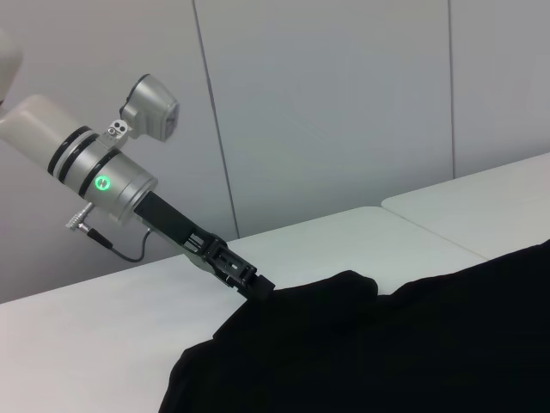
Measured from the camera, the farther of pixel (405, 379) and pixel (357, 37) is pixel (357, 37).
From the camera's viewpoint, the closer of pixel (410, 184) and pixel (98, 75) is pixel (98, 75).
The camera's distance to pixel (92, 334) comes out to 0.557 m.
A string stretched from pixel (410, 184) to pixel (405, 379) would measure 0.526 m.
Measured point to point, pixel (92, 334) and pixel (200, 171) are 0.322 m apart.
The distance separating pixel (98, 75) and pixel (357, 37) is roughly 0.380 m.
